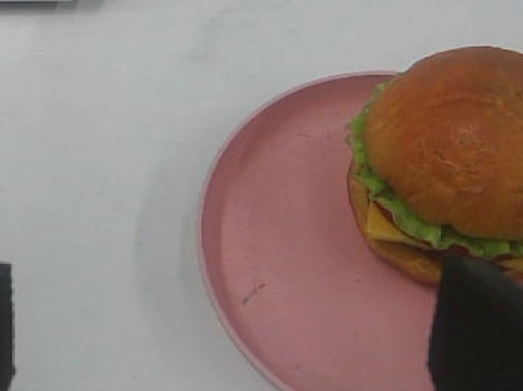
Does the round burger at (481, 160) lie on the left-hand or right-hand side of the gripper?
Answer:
right
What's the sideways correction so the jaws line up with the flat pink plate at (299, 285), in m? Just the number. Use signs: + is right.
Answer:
+0.044
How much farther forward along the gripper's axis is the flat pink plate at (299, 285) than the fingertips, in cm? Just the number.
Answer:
22.5
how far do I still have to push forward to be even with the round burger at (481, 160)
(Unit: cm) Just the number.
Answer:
19.1
